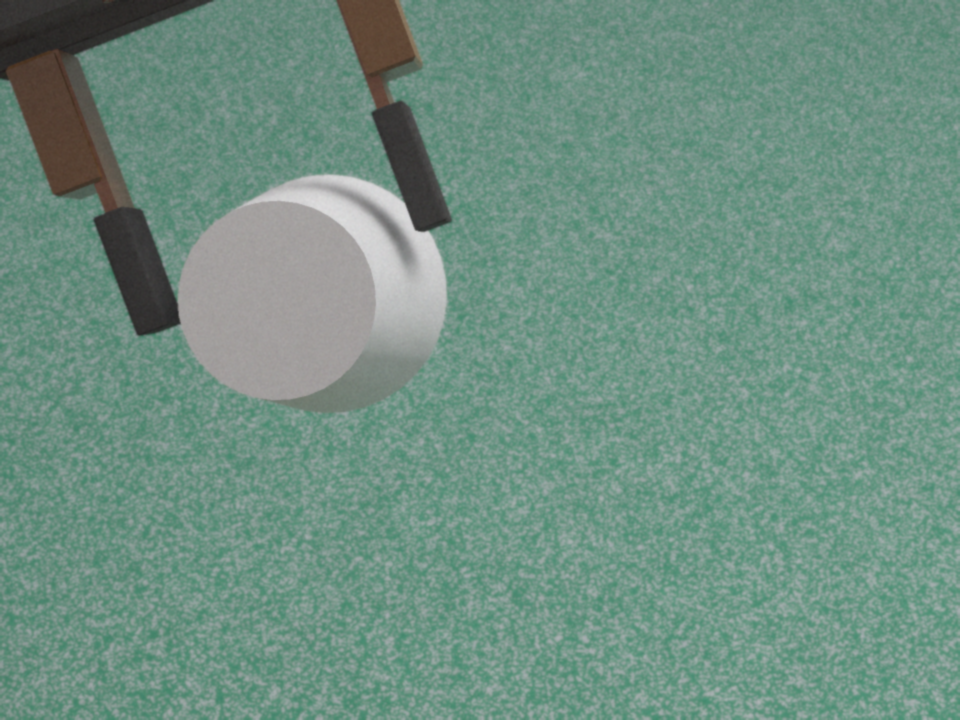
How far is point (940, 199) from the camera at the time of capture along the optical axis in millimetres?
2512

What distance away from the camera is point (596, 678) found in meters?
1.870

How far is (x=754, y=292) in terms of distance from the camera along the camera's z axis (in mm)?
2353

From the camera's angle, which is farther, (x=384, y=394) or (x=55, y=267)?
(x=55, y=267)

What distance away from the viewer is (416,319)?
0.568 m

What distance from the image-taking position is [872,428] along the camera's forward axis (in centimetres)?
216.0

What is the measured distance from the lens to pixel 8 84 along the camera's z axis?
271.1cm

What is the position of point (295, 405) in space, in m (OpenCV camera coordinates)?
(-0.049, 0.012, 0.551)

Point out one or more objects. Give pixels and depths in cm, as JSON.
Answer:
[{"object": "cup", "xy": [314, 295], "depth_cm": 51.2}]

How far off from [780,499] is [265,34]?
44.48 inches

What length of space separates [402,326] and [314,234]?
0.049 m

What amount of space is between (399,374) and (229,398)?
1621 mm

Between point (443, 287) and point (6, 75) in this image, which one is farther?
point (443, 287)

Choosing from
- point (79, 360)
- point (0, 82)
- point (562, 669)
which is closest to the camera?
point (562, 669)

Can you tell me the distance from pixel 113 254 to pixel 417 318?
8.5 cm

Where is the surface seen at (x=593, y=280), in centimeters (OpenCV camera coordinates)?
(13.1, -9.2, 236.9)

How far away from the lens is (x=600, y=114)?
2665mm

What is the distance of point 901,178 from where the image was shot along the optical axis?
8.364 feet
